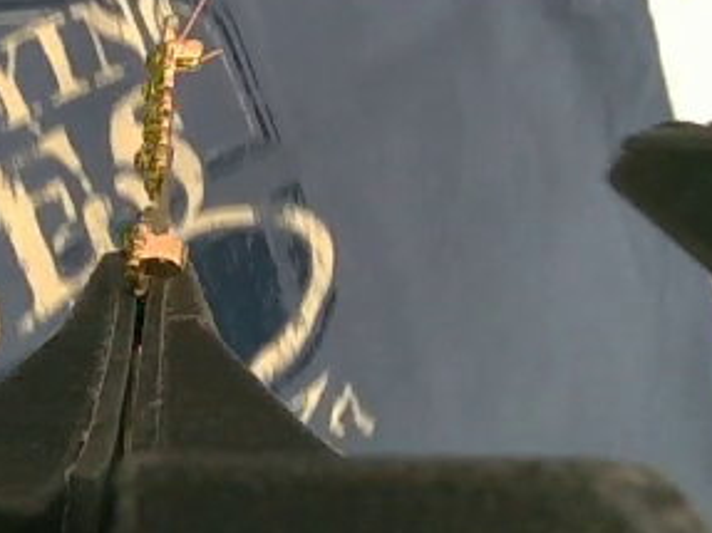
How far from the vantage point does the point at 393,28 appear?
262 mm

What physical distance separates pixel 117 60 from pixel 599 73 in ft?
0.514

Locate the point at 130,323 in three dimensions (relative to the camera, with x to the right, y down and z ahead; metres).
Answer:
(-0.026, 0.007, 0.112)

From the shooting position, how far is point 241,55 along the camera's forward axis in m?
0.237

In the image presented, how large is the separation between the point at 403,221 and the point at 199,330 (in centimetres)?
17.0

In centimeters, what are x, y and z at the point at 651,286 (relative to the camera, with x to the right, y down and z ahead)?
(9.4, 0.5, 33.9)

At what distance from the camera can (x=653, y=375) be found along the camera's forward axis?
34.7 centimetres

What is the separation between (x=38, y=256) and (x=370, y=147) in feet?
0.313

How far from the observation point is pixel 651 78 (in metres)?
0.319

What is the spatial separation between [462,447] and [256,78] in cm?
13.2

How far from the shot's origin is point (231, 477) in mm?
34

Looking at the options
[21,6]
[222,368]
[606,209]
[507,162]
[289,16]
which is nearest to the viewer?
[222,368]

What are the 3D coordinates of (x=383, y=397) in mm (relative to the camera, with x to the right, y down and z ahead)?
(7, 36, 285)

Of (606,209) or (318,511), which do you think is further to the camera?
(606,209)

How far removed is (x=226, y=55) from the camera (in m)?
0.234

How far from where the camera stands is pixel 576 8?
0.971 feet

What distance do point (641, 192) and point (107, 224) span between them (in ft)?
0.393

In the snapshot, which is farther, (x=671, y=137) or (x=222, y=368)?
(x=671, y=137)

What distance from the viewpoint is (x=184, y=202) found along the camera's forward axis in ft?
0.775

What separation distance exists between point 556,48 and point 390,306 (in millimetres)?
92

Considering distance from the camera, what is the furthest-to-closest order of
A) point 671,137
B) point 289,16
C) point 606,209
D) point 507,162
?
point 606,209 > point 507,162 > point 289,16 > point 671,137

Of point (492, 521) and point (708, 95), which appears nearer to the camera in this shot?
point (492, 521)

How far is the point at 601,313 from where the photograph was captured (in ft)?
1.077
